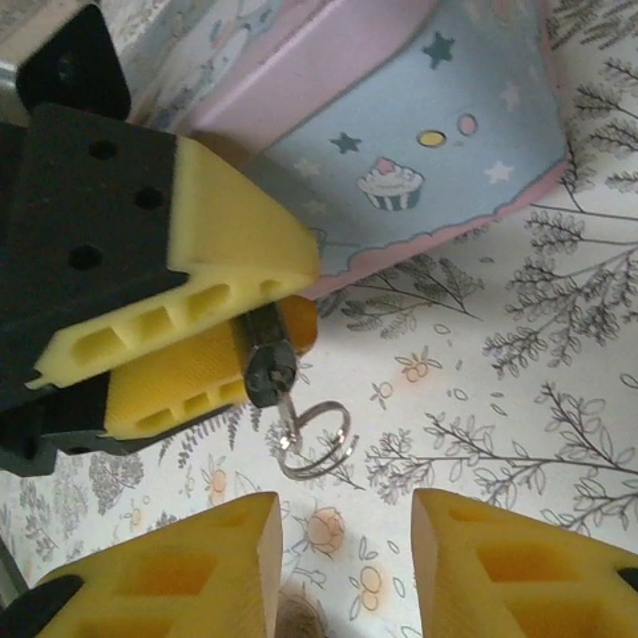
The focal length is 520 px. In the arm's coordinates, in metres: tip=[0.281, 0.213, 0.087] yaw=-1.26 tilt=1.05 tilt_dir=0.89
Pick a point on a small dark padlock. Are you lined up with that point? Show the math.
Small dark padlock: at (267, 368)
Where the gripper would land if lowered straight down: (529, 513)
Gap right in the picture ≈ -0.026 m
Gap up in the picture ≈ 0.034 m
Picture right, in the arm's axes = (cos(yaw), sin(yaw)) = (cos(-1.26), sin(-1.26)) = (0.306, -0.952)
Picture up, in the arm's axes = (-sin(yaw), cos(yaw)) = (0.952, 0.306)
Move = gap right · picture right + gap up · picture up = -0.026 · (0.306, -0.952) + 0.034 · (0.952, 0.306) = (0.024, 0.035) m
Goal = tip + move = (0.281, 0.213) + (0.024, 0.035) = (0.305, 0.248) m
Length of the move = √(0.024² + 0.035²) = 0.042 m
Lined up (within 0.02 m)? 0.042 ≥ 0.02, so no
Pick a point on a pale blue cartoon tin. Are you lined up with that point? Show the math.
Pale blue cartoon tin: at (443, 134)
Where the gripper would land if lowered straight down: (529, 513)
Gap right in the picture ≈ 0.022 m, after correcting for the viewing angle (in raw pixels, the point is left of the landing spot)
Gap up in the picture ≈ 0.080 m
Picture right, in the arm's axes = (cos(yaw), sin(yaw)) = (cos(-1.26), sin(-1.26)) = (0.306, -0.952)
Picture up, in the arm's axes = (-sin(yaw), cos(yaw)) = (0.952, 0.306)
Move = gap right · picture right + gap up · picture up = 0.022 · (0.306, -0.952) + 0.080 · (0.952, 0.306) = (0.083, 0.004) m
Goal = tip + move = (0.281, 0.213) + (0.083, 0.004) = (0.364, 0.217) m
Length of the move = √(0.083² + 0.004²) = 0.083 m
Lined up (within 0.02 m)? 0.083 ≥ 0.02, so no
